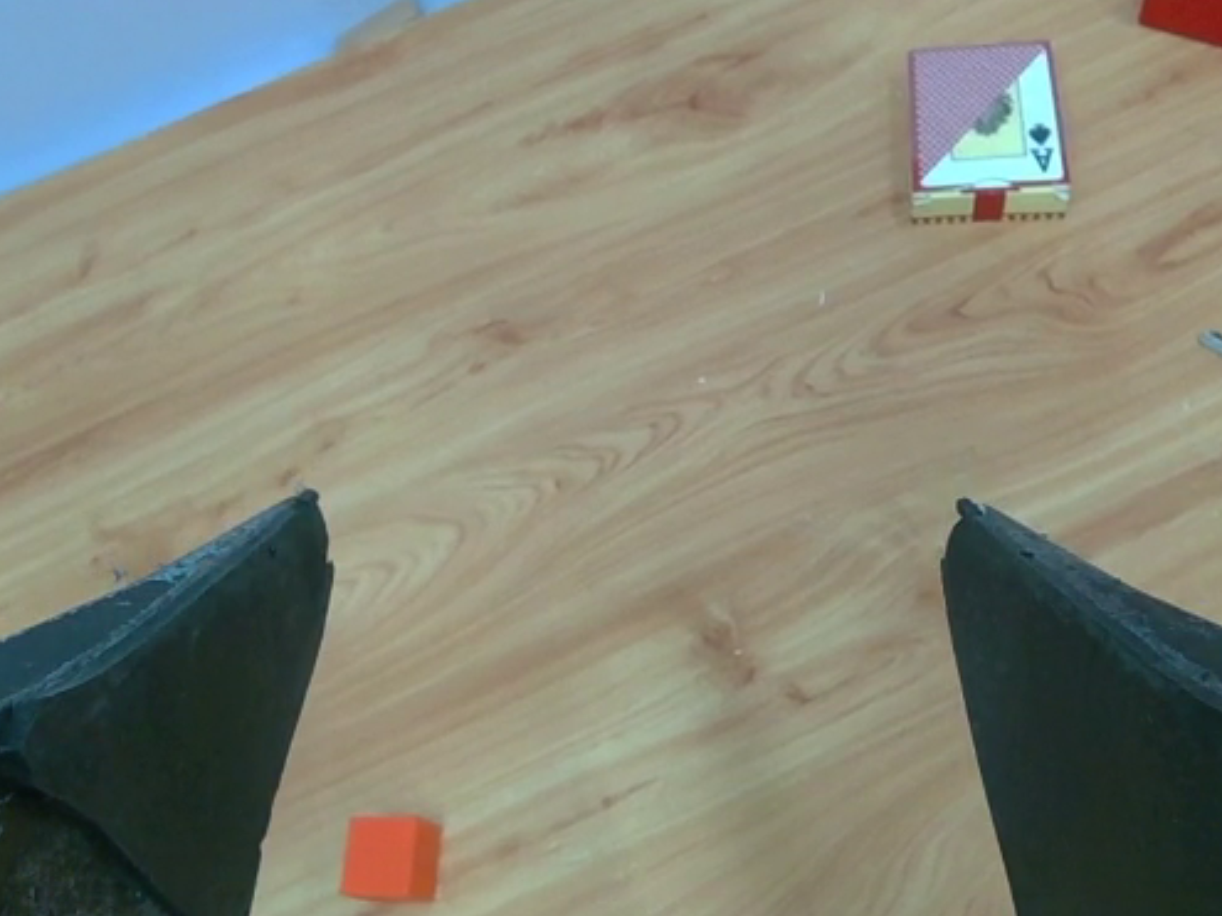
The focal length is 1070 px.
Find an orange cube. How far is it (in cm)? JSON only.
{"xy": [391, 850], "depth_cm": 35.8}
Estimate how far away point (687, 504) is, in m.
0.43
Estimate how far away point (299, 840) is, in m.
0.39
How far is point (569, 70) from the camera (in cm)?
57.5
